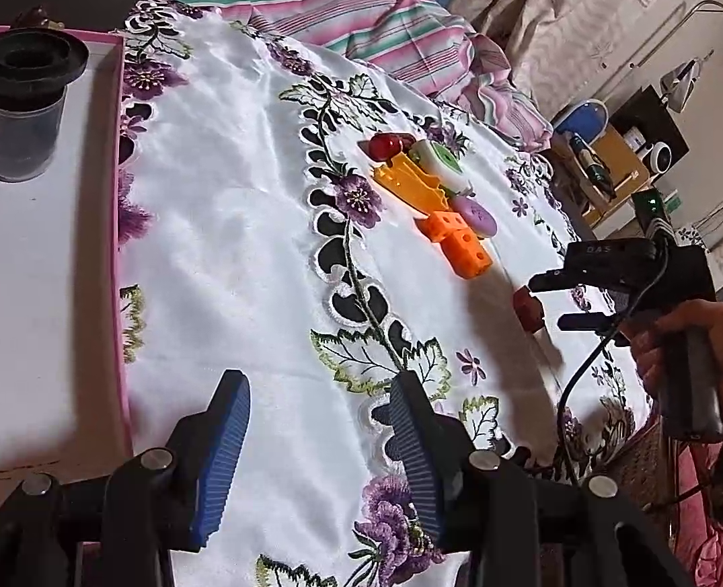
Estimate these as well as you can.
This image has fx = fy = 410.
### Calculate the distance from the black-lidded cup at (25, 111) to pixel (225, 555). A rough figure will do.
Approx. 20cm.

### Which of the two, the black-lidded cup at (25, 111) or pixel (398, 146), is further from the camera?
Pixel (398, 146).

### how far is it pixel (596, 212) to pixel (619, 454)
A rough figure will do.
Approx. 214cm.

